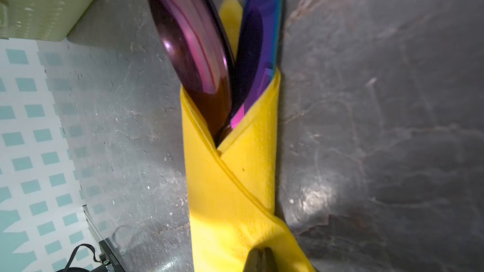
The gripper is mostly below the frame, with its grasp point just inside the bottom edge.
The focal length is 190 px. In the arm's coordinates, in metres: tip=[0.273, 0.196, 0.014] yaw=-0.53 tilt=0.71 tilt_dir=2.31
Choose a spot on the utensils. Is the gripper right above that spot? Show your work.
Utensils: at (199, 62)
Spot straight below the gripper: (266, 255)
Error right in the picture ≈ -0.016 m
Error up in the picture ≈ 0.085 m
Picture right, in the arm's axes = (cos(yaw), sin(yaw)) = (cos(-0.53), sin(-0.53)) = (0.863, -0.506)
Picture up, in the arm's axes = (-sin(yaw), cos(yaw)) = (0.506, 0.863)
Move = error right × picture right + error up × picture up = -0.016 × (0.863, -0.506) + 0.085 × (0.506, 0.863) = (0.029, 0.081) m
Goal = tip + move = (0.273, 0.196) + (0.029, 0.081) = (0.302, 0.277) m
Distance to move = √(0.029² + 0.081²) = 0.086 m
Lined up (within 0.02 m)? 0.086 ≥ 0.02, so no
